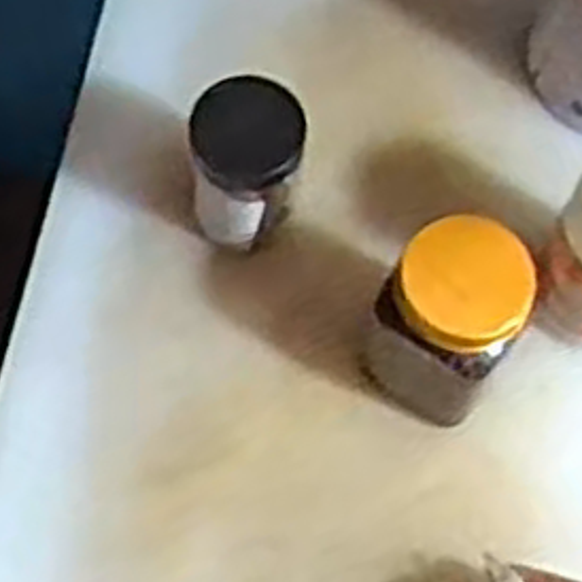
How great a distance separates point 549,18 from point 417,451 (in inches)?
9.70

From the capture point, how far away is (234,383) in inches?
29.51

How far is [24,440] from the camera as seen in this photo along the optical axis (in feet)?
2.380

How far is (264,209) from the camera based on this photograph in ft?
2.429

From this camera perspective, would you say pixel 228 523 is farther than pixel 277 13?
No

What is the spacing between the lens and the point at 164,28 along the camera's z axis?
0.825 meters

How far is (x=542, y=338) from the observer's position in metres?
0.748

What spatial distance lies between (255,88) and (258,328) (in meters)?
0.132

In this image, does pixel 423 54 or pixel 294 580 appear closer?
pixel 294 580

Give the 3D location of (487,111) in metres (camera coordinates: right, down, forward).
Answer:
(0.109, -0.100, 0.811)

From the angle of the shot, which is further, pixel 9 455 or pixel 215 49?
pixel 215 49

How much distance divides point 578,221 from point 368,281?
122 millimetres

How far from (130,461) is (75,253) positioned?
116 millimetres

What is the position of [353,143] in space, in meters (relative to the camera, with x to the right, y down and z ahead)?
(0.034, -0.081, 0.792)

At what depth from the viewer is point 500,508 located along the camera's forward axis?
2.454ft

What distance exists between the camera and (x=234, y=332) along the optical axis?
76.7cm

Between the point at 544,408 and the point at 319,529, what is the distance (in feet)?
0.428

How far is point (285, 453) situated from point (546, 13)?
0.910 ft

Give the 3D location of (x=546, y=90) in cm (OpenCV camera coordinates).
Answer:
(14.6, -11.5, 83.3)

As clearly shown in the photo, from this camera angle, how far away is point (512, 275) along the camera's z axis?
66.9cm

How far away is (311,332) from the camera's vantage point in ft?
2.521
